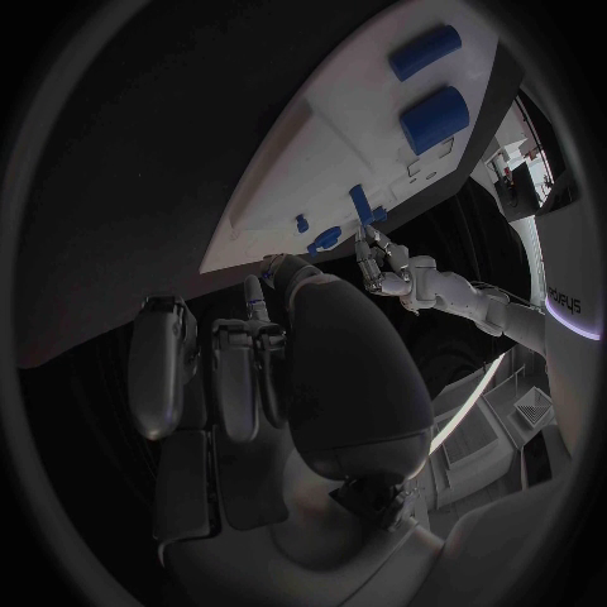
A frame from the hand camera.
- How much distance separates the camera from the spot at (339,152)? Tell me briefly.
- 0.108 m or so.
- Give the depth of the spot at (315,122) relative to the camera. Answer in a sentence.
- It's roughly 0.075 m from the lens.
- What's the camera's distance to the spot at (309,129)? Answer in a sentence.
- It's roughly 0.079 m from the lens.
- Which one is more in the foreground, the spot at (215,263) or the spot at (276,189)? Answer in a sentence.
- The spot at (276,189) is closest.
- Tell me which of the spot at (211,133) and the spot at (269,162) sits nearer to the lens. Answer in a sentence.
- It's the spot at (211,133).
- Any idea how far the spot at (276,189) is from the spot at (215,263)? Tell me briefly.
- roughly 0.131 m
